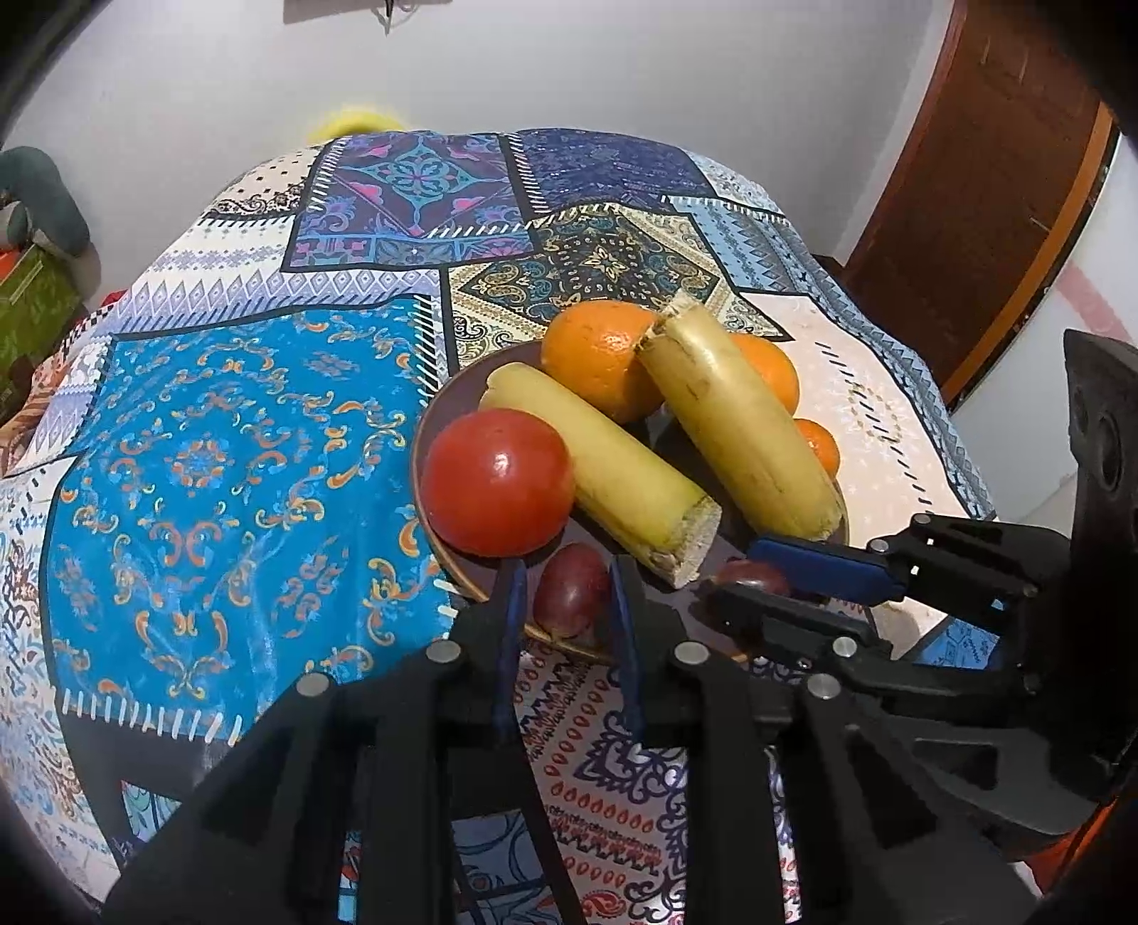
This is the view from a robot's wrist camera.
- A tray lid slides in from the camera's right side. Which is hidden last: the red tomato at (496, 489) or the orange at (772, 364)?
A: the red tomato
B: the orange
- A: the red tomato
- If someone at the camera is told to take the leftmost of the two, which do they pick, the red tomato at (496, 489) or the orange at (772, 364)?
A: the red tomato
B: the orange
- A: the red tomato
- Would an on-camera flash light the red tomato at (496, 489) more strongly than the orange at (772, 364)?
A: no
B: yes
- B: yes
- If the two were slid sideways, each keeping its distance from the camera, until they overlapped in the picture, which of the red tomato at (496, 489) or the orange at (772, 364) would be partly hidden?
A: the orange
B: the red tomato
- A: the orange
